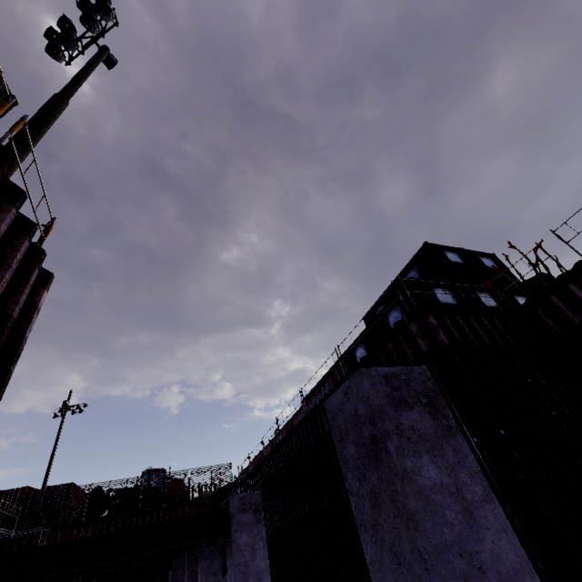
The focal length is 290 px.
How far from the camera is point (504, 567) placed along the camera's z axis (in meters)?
1.46

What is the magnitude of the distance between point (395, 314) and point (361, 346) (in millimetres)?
2726

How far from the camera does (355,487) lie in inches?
77.0

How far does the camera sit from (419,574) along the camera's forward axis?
1436mm

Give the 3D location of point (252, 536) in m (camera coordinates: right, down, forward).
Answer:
(-0.68, 4.34, 5.13)

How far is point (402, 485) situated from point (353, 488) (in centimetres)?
52

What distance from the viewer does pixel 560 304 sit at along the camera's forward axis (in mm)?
8016

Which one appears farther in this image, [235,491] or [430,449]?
[235,491]

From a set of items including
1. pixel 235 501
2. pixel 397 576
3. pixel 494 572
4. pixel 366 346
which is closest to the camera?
pixel 494 572

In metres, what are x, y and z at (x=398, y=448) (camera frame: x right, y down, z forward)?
(0.63, 0.93, 1.71)

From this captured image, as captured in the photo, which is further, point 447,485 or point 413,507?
point 447,485

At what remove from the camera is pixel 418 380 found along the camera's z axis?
2.11 m

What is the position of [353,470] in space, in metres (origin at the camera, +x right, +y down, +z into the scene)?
(0.43, 1.23, 1.99)

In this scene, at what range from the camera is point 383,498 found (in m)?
1.70

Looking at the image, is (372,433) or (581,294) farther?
(581,294)

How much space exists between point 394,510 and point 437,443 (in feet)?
1.57

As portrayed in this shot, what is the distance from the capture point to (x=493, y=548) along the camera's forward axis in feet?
4.95

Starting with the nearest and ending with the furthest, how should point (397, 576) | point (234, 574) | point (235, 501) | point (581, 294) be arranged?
point (397, 576) < point (234, 574) < point (235, 501) < point (581, 294)

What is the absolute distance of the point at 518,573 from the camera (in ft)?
4.82

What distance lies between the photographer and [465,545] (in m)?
1.48

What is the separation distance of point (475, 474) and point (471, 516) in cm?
25

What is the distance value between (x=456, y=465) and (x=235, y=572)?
5036mm

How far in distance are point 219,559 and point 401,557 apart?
9.79 meters
